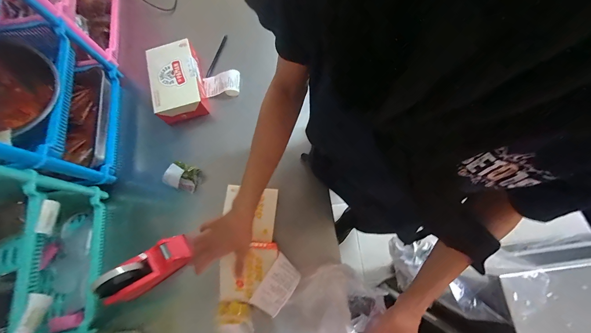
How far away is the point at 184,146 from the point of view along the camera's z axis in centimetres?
80.4

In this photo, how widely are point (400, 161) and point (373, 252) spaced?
1012mm

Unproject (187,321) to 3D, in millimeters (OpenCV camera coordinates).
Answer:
(-257, 370, 607)

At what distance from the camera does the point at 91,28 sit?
2.285 feet

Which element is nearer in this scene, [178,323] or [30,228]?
[30,228]

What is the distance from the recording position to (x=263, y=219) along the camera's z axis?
0.516 m

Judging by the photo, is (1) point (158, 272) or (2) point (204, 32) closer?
(1) point (158, 272)

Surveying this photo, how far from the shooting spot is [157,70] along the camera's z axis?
1.960ft

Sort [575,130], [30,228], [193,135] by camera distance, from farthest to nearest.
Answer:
[193,135], [30,228], [575,130]

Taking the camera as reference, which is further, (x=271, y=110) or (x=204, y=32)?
(x=204, y=32)

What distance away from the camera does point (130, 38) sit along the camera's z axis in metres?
0.781

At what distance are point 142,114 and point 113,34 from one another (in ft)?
0.674

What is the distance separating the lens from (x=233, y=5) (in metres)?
1.157

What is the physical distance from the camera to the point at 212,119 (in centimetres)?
83.7

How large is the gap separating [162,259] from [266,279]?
221 millimetres

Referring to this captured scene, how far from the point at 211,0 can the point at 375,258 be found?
1395 mm

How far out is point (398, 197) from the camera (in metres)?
0.423

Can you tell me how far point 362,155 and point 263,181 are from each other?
0.565ft

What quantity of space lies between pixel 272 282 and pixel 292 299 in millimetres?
46

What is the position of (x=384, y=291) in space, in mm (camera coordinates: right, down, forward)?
(394, 549, 1122)

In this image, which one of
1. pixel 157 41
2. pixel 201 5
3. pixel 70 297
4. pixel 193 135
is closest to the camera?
pixel 70 297

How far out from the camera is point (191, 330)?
0.597m

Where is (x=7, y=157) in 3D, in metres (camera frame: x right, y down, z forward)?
(-0.430, -0.014, 0.380)
